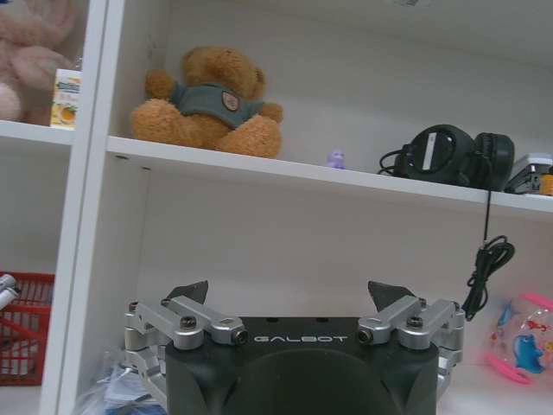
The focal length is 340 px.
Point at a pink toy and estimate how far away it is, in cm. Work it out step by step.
Pixel: (521, 339)
Edge pixels: (519, 297), (519, 382)
Apparent size = 382 − 297 = 85 px
Real size ≈ 16.6 cm
Distance from the camera = focal length × real size / apparent size = 340 × 16.6 / 85 = 66.4 cm
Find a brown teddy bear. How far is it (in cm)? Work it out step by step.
Pixel: (212, 112)
Edge pixels: (146, 88), (281, 107)
Apparent size = √((281 − 146)² + (107 − 88)²) = 136 px
Real size ≈ 21.7 cm
Distance from the camera = focal length × real size / apparent size = 340 × 21.7 / 136 = 54.2 cm
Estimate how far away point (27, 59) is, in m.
0.49
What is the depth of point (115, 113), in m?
0.41
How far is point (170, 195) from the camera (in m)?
0.64
